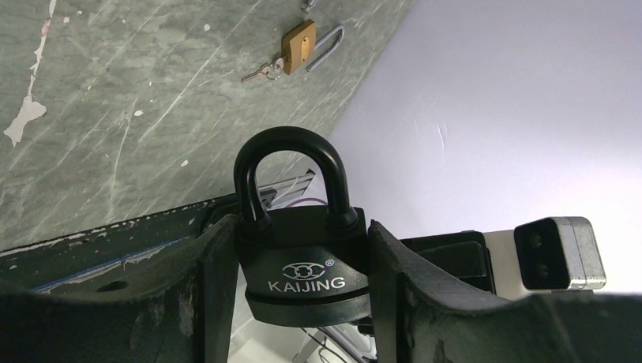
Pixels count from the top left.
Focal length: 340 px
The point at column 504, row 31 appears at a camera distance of 67.7 cm.
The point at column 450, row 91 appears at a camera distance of 72.5 cm.
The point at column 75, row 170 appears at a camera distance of 27.8 cm.
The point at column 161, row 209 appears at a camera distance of 41.4 cm.
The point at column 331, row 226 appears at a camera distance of 13.1 cm.
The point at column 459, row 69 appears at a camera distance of 71.3 cm.
